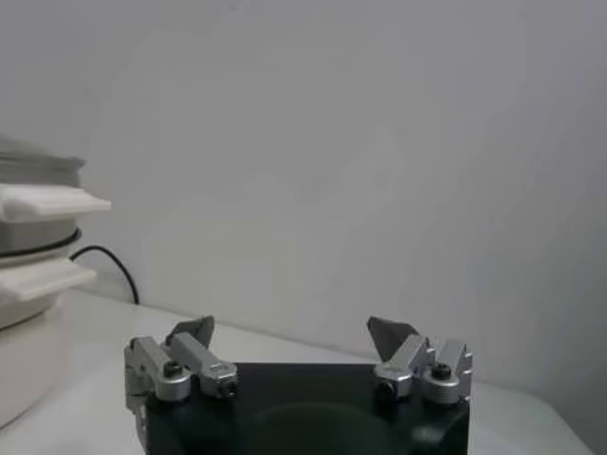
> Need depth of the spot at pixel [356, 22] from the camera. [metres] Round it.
roughly 0.54 m
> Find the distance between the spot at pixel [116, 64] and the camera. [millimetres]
roughly 604 mm
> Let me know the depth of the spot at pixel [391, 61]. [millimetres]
roughly 541 mm
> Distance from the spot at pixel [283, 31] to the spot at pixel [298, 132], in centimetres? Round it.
roughly 14 cm
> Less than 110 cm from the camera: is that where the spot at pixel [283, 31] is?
yes
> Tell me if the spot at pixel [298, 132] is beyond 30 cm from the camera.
yes
